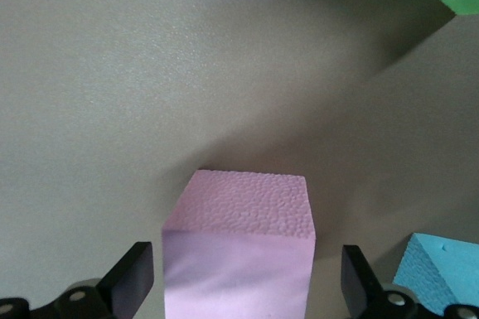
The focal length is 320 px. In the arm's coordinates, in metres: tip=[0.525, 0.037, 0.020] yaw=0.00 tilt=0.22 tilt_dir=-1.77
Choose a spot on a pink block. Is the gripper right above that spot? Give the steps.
Pink block: at (240, 261)
Spot straight below the gripper: (247, 260)
Error right in the picture: about 0.002 m
Error up in the picture: about 0.024 m
Picture right, in the arm's axes = (cos(yaw), sin(yaw)) = (cos(0.00), sin(0.00)) = (1.000, 0.000)
Picture up, in the arm's axes = (-sin(yaw), cos(yaw)) = (0.000, 1.000)
Move = error right * picture right + error up * picture up = 0.002 * (1.000, 0.000) + 0.024 * (0.000, 1.000) = (0.002, 0.024) m
Target = tip + move = (0.525, 0.037) + (0.002, 0.024) = (0.527, 0.061) m
Length of the move = sqrt(0.002^2 + 0.024^2) = 0.024 m
Lined up (within 0.02 m)? 0.024 >= 0.02, so no
